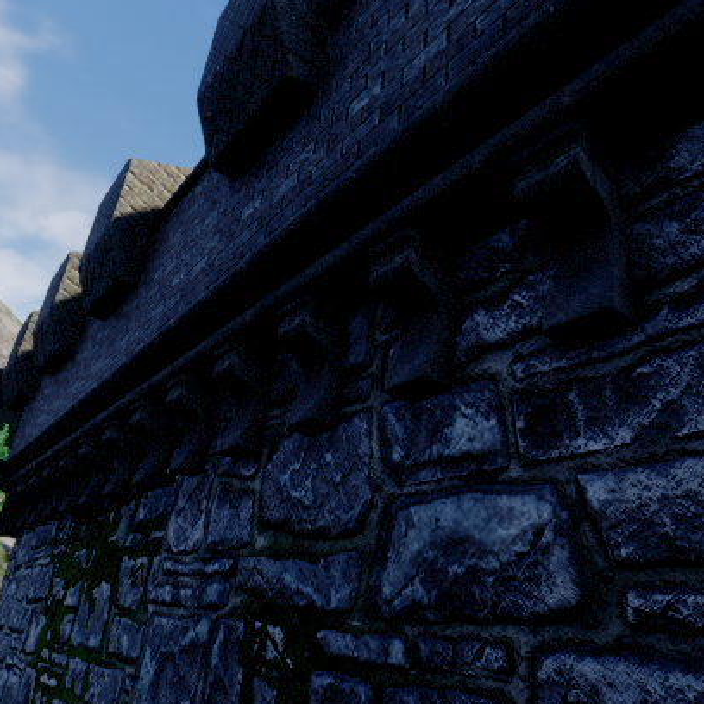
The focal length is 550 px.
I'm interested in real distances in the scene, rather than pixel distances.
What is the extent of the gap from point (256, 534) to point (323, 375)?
1.27 meters

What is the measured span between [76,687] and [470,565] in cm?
541

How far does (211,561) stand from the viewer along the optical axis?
4360 mm

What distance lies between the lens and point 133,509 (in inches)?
246

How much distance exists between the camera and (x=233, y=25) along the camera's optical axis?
5.13 metres

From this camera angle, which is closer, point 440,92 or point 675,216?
point 675,216

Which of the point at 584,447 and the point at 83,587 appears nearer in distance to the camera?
the point at 584,447

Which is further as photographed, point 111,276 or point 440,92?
point 111,276

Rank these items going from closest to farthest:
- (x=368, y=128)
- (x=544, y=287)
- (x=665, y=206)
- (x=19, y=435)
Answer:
(x=665, y=206) < (x=544, y=287) < (x=368, y=128) < (x=19, y=435)

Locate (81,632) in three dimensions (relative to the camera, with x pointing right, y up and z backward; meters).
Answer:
(-2.93, -3.10, -6.26)

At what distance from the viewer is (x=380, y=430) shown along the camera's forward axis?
321 cm

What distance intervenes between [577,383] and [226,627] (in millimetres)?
3008

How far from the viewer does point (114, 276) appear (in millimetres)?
7242

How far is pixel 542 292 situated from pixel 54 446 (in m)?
8.64

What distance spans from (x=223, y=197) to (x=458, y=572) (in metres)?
4.37

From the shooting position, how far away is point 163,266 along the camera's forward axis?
6640 millimetres

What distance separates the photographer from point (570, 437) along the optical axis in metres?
2.17

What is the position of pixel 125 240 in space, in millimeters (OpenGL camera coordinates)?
(-2819, 1377, -7431)

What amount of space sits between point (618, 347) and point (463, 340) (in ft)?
2.95

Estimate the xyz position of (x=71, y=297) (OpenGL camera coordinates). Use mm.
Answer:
(-4598, 862, -9823)

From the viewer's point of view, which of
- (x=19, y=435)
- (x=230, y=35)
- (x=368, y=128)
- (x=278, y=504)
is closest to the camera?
(x=368, y=128)

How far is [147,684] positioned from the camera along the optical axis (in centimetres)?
454

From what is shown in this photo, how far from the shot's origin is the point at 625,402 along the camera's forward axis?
6.65ft
